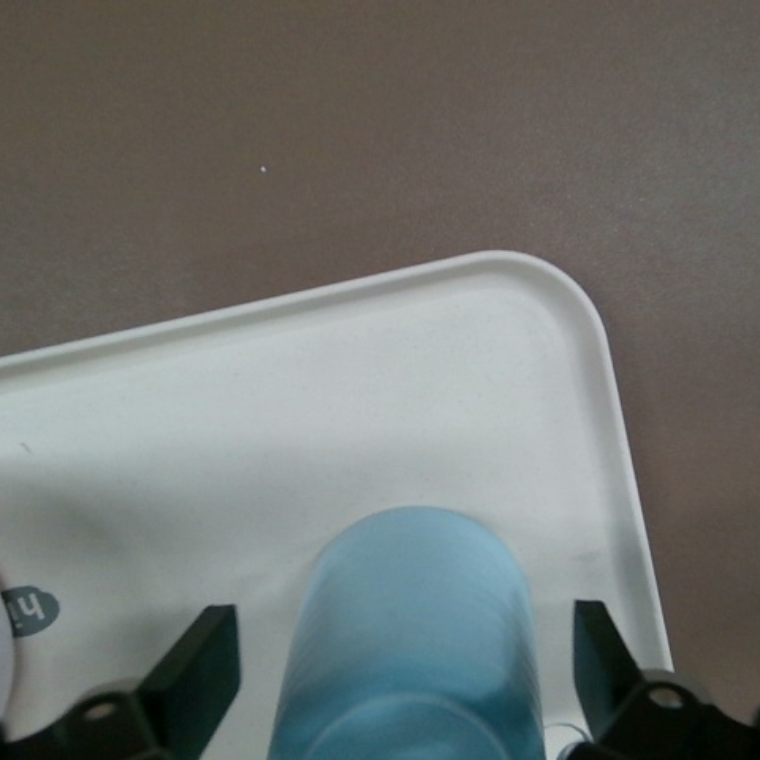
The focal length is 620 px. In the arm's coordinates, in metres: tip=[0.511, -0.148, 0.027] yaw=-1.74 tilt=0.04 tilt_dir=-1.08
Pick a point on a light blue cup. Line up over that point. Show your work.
Light blue cup: pixel (412, 664)
Where the gripper would land: (408, 618)
Offset right in the picture ~ 0.002 m
Offset up in the picture ~ 0.011 m, after correcting for the viewing angle (in raw pixels, the point is below the landing spot)
Picture right, in the arm's axes = (cos(yaw), sin(yaw)) = (cos(-1.74), sin(-1.74)) = (-0.168, -0.986)
Picture up, in the arm's axes = (-sin(yaw), cos(yaw)) = (0.986, -0.168)
Move = offset right * picture right + offset up * picture up = 0.002 * (-0.168, -0.986) + 0.011 * (0.986, -0.168) = (0.011, -0.004) m
Goal = tip + move = (0.511, -0.148) + (0.011, -0.004) = (0.522, -0.152) m
Distance to move = sqrt(0.011**2 + (-0.004)**2) = 0.012 m
Already lined up (within 0.02 m)? 0.012 < 0.02, so yes
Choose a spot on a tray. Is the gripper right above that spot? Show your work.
Tray: pixel (144, 475)
Where the gripper would land: (408, 618)
Offset right in the picture ~ -0.084 m
Offset up in the picture ~ 0.034 m
Picture right, in the arm's axes = (cos(yaw), sin(yaw)) = (cos(-1.74), sin(-1.74)) = (-0.168, -0.986)
Picture up, in the arm's axes = (-sin(yaw), cos(yaw)) = (0.986, -0.168)
Move = offset right * picture right + offset up * picture up = -0.084 * (-0.168, -0.986) + 0.034 * (0.986, -0.168) = (0.048, 0.077) m
Goal = tip + move = (0.511, -0.148) + (0.048, 0.077) = (0.559, -0.071) m
Distance to move = sqrt(0.048**2 + 0.077**2) = 0.091 m
Lined up (within 0.02 m)? 0.091 >= 0.02, so no
